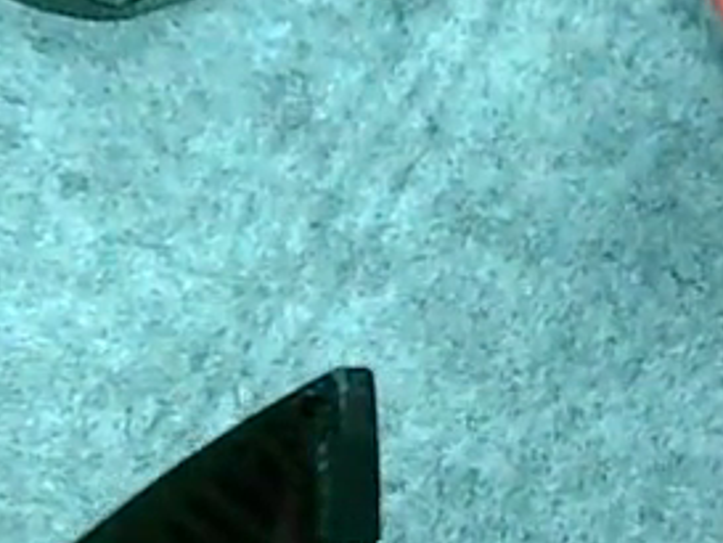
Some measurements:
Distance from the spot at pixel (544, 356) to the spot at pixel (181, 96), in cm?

~6.8 centimetres.

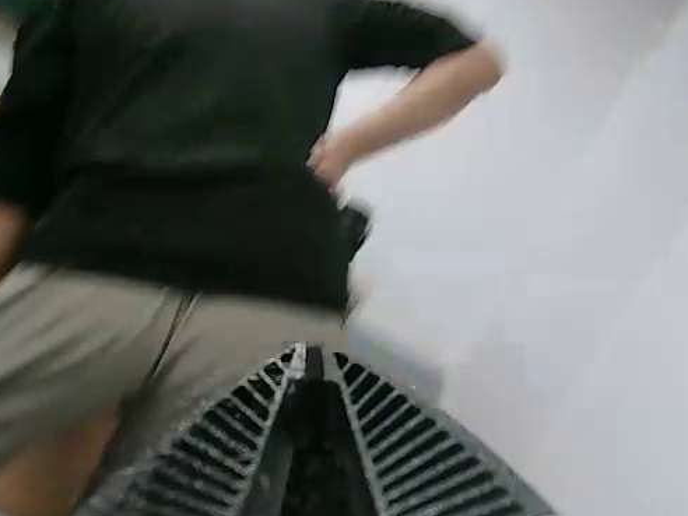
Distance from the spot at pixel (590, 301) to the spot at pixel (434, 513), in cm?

~134.8 centimetres.

